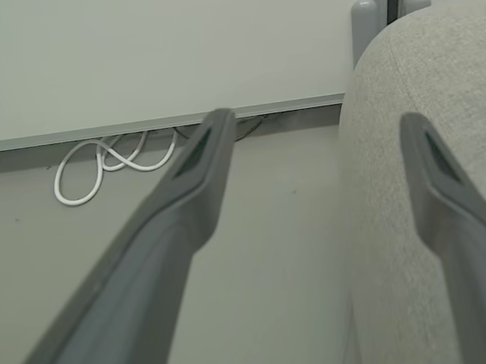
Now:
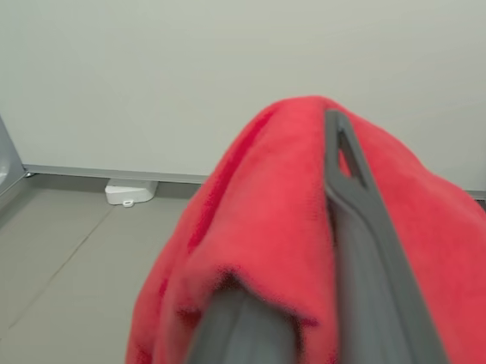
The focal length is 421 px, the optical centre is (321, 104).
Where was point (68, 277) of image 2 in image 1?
out of view
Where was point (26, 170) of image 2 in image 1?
out of view
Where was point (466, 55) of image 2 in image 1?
out of view
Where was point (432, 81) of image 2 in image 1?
out of view
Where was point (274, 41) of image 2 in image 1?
out of view
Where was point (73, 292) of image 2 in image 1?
out of view
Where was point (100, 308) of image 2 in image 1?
out of view
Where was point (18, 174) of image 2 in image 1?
out of view
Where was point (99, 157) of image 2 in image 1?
out of view
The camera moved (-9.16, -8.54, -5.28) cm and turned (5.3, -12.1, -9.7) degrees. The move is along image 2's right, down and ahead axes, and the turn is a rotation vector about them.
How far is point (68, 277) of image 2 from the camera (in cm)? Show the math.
Match in image 1: out of view, so can't triangulate
Estimated depth ≈ 70.3 cm
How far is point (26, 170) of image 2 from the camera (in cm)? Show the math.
Match in image 1: out of view, so can't triangulate
Estimated depth ≈ 87.3 cm
